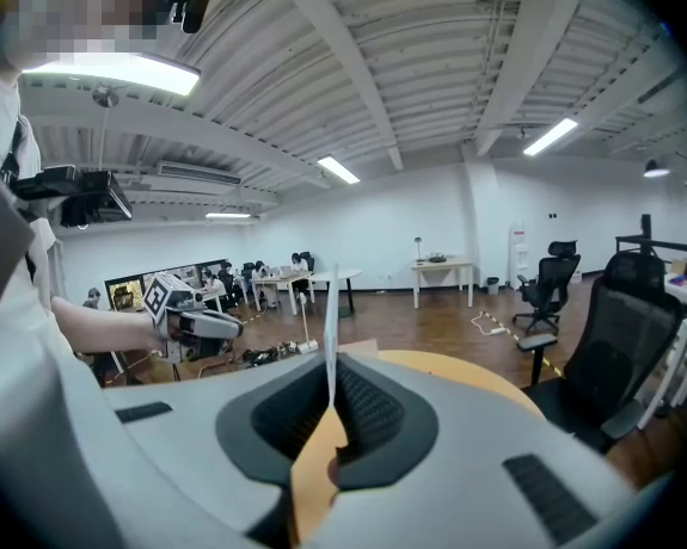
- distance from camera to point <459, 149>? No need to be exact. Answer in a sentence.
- The photo places point <459, 149> at a depth of 2.8 metres.
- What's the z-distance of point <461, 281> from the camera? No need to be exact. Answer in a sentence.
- The camera sees point <461, 281> at a depth of 3.4 metres.
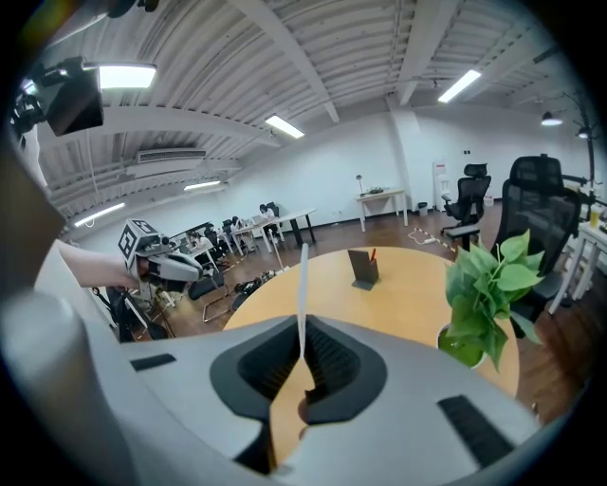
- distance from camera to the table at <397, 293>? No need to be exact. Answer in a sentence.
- The photo places the table at <397, 293> at a depth of 0.4 metres.
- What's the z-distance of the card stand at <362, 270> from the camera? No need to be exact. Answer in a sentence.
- The camera sees the card stand at <362, 270> at a depth of 0.5 metres.
